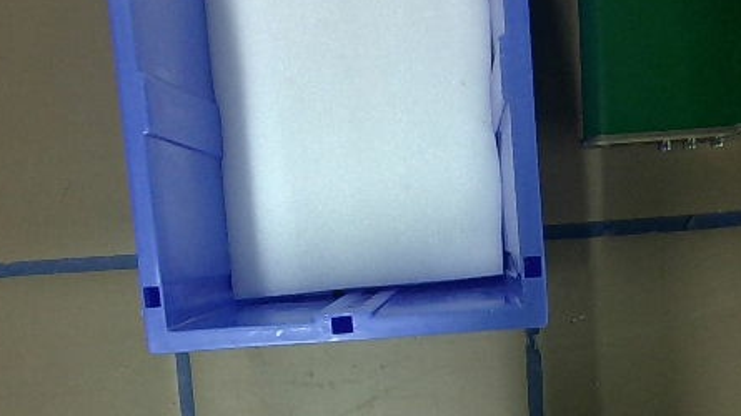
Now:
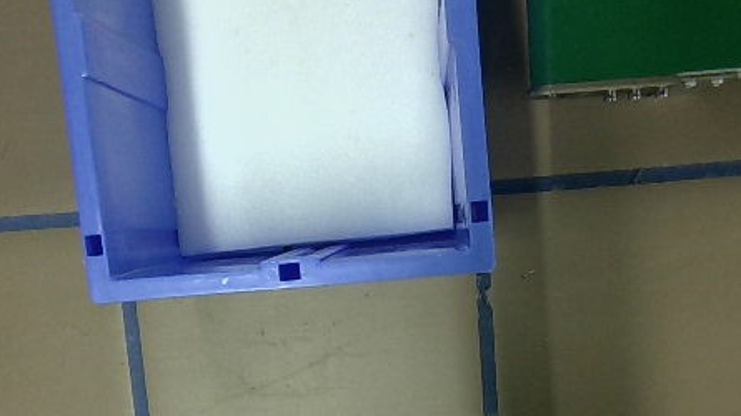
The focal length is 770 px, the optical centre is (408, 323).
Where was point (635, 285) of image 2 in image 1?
[687, 331]
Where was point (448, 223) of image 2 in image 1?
[498, 270]
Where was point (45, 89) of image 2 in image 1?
[104, 134]
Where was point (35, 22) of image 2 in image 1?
[96, 70]
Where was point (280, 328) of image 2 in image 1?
[328, 370]
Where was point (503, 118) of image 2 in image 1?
[554, 164]
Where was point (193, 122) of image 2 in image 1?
[248, 169]
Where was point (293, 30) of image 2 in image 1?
[347, 80]
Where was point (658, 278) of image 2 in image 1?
[711, 325]
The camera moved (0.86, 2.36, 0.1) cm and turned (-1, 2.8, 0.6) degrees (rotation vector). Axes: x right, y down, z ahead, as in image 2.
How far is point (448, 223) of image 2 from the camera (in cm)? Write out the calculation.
Match in image 1: (498, 270)
Lens distortion: small
With the camera's turn undone = (498, 270) rotated by (1, -2.8, -0.6) degrees = (460, 256)
Disparity in y = 256 - 223 = 33 px
Pixels from centre = 256 - 323 = -67 px
Depth = (focal length * move down - pixels from centre * move ahead) / disparity = (770 * 2.36 - (-67) * 0.1) / 33 = (1817.2 - (-6.7)) / 33 = 1823.9 / 33 = 55.3 cm
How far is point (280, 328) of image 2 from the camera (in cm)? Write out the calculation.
Match in image 1: (328, 370)
Lens distortion: small
With the camera's turn undone = (328, 370) rotated by (1, -2.8, -0.6) degrees = (290, 358)
Disparity in y = 358 - 328 = 30 px
Pixels from centre = 358 - 323 = 35 px
Depth = (focal length * move down - pixels from centre * move ahead) / disparity = (770 * 2.36 - 35 * 0.1) / 30 = (1817.2 - 3.5) / 30 = 1813.7 / 30 = 60.5 cm
